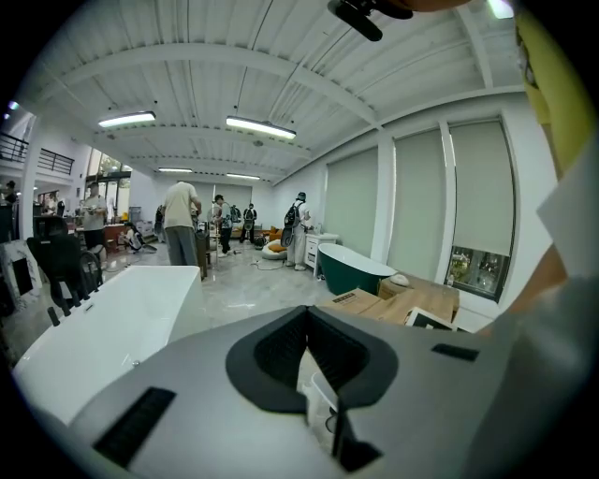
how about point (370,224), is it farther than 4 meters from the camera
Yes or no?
No
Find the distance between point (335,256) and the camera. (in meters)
2.30
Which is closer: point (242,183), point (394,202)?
point (394,202)
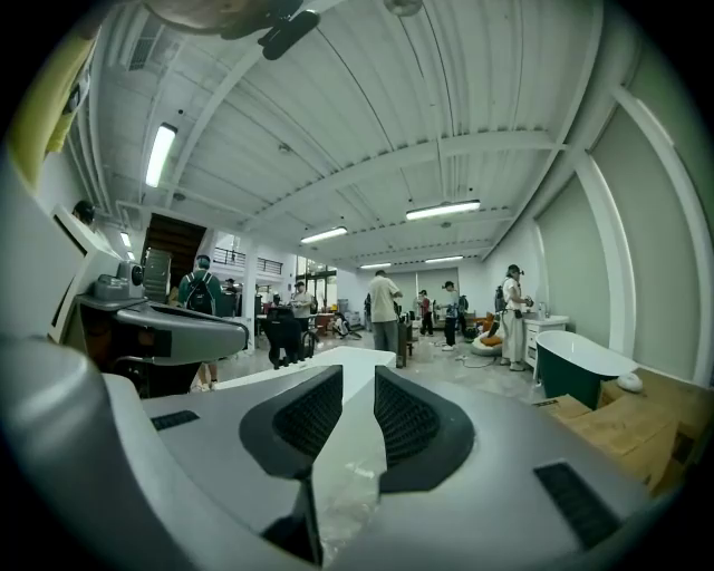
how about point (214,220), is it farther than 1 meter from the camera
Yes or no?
Yes
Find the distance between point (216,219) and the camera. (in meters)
2.75
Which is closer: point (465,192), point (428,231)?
point (465,192)
